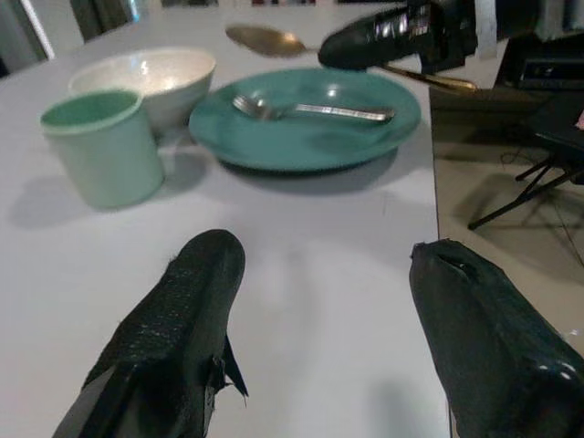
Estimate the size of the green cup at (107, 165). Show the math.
Real size ≈ 10.5 cm
Edge pixels: (85, 94), (120, 206)
Size in the image = √((120 − 85)² + (206 − 94)²) = 117 px
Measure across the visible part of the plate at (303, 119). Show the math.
Real size ≈ 22.2 cm
Edge pixels: (190, 119), (419, 119)
Size in the image = 419 − 190 = 229 px
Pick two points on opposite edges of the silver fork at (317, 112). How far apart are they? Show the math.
Real size ≈ 17.0 cm
Edge pixels: (235, 106), (390, 118)
Size in the image = √((390 − 235)² + (118 − 106)²) = 155 px
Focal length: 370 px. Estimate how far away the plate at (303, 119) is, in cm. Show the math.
Distance from the camera = focal length × real size / size in the image = 370 × 22.2 / 229 = 35.9 cm
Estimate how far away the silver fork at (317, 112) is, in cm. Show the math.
Distance from the camera = focal length × real size / size in the image = 370 × 17.0 / 155 = 40.6 cm
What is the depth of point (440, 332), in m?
0.086
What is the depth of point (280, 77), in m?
0.446
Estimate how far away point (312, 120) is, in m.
0.404
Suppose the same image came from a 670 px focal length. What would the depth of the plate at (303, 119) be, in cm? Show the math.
Distance from the camera = focal length × real size / size in the image = 670 × 22.2 / 229 = 65.0 cm
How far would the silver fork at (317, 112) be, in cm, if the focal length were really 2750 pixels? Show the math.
Distance from the camera = focal length × real size / size in the image = 2750 × 17.0 / 155 = 301.6 cm
